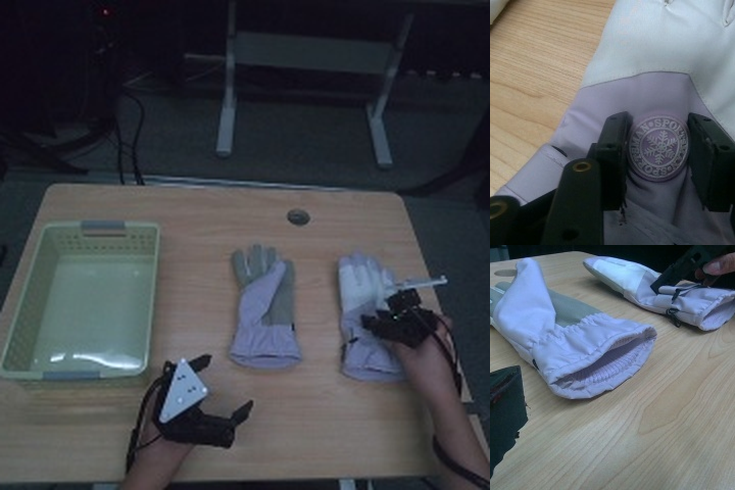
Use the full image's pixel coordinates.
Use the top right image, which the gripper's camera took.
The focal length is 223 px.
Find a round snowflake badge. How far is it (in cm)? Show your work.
Pixel: (659, 147)
Endpoints: (659, 115), (659, 181)
Size in the image = 181 − 115 = 66 px
Real size ≈ 2.7 cm
Depth = focal length × real size ÷ size in the image = 223 × 2.7 ÷ 66 = 9.1 cm
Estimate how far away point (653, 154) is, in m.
0.091
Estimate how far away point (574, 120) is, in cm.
11.3
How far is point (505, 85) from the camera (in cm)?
14.3
